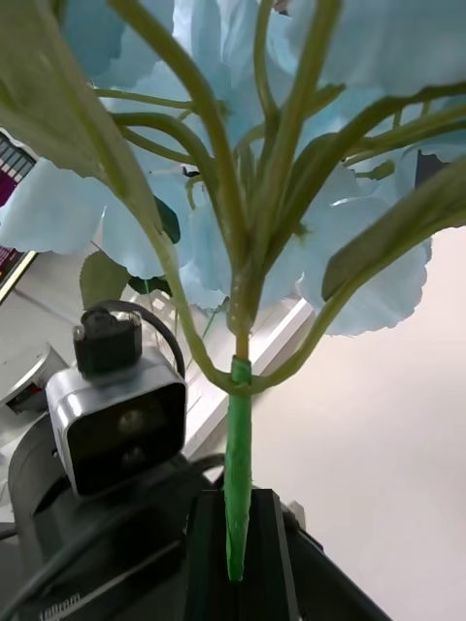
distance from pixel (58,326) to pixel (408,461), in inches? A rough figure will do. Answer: around 82in
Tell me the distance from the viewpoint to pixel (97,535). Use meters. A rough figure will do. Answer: around 0.14m
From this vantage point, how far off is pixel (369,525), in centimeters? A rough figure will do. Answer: around 35cm
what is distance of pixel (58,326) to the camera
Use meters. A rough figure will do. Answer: around 2.12m
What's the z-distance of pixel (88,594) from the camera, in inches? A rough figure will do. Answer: around 5in
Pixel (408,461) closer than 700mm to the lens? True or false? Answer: true
